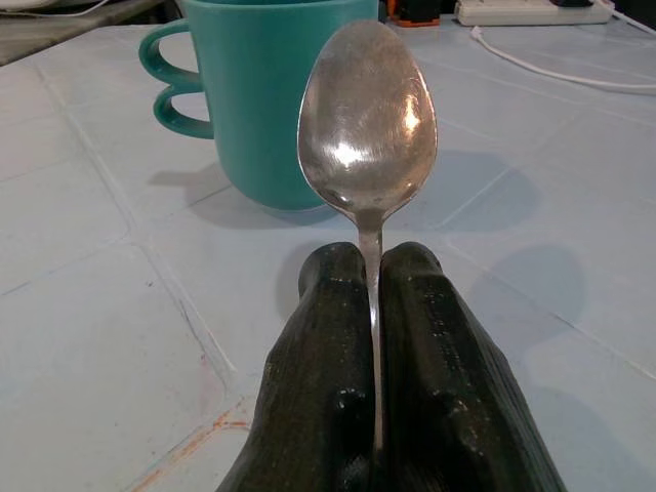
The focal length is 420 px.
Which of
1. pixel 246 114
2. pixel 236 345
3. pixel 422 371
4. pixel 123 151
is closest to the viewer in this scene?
pixel 422 371

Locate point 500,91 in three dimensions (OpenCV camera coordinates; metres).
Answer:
(0.140, -0.121, 0.333)

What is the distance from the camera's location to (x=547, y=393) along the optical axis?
0.407 feet

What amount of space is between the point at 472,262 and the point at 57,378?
0.522ft

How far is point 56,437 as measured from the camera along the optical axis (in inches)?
4.78

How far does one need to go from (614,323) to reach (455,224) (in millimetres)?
74

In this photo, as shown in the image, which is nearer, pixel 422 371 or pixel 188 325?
pixel 422 371

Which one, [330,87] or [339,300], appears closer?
[339,300]

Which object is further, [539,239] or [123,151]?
[123,151]

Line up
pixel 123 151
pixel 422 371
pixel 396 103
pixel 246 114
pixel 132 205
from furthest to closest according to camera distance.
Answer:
pixel 123 151 > pixel 132 205 > pixel 246 114 > pixel 396 103 > pixel 422 371

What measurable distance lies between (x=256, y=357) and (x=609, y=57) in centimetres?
43.7

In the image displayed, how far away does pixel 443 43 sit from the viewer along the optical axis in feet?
1.49

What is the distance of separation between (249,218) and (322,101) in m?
0.10

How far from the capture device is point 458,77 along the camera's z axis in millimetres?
364

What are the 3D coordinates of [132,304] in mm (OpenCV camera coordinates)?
(-77, 25, 163)

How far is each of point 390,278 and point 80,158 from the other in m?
0.26

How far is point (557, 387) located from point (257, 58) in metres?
0.15

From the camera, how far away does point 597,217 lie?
0.639 feet

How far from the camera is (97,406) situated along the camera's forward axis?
128 mm

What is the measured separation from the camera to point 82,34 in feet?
2.10

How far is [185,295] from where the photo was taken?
166 mm

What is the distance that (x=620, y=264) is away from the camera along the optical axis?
6.62 inches

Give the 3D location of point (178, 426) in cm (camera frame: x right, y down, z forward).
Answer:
(-4.5, 5.6, 12.3)
